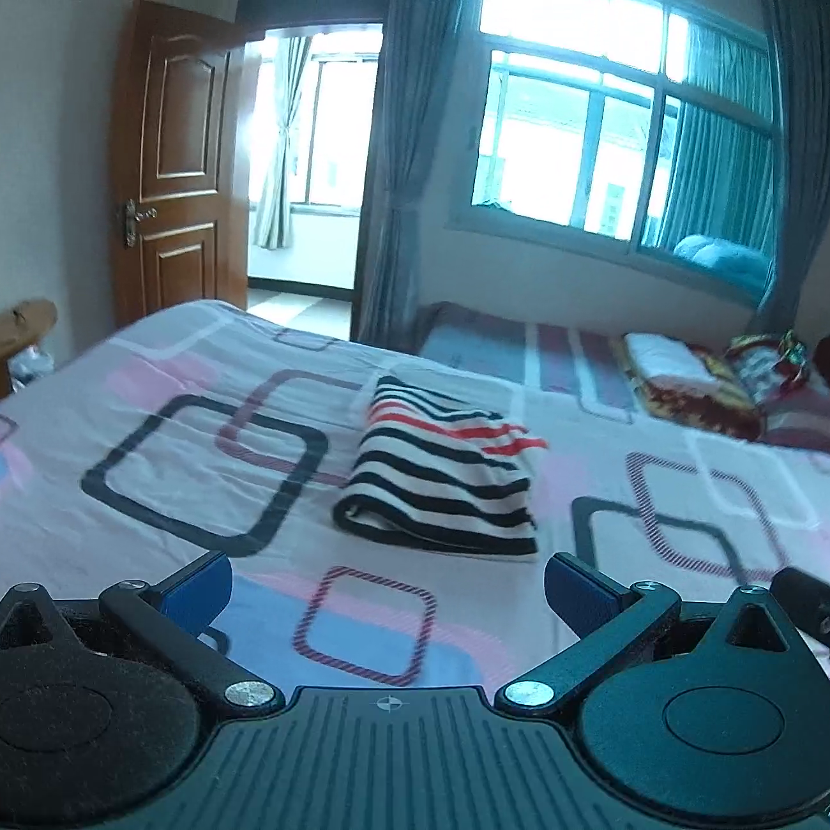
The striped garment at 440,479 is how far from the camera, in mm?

It's about 508 millimetres away.

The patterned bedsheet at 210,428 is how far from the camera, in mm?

It's about 602 millimetres away.

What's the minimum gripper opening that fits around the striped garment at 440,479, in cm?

I'd put it at 19.1 centimetres.

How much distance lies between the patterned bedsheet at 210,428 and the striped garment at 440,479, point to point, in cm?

That's roughly 31.4 centimetres.

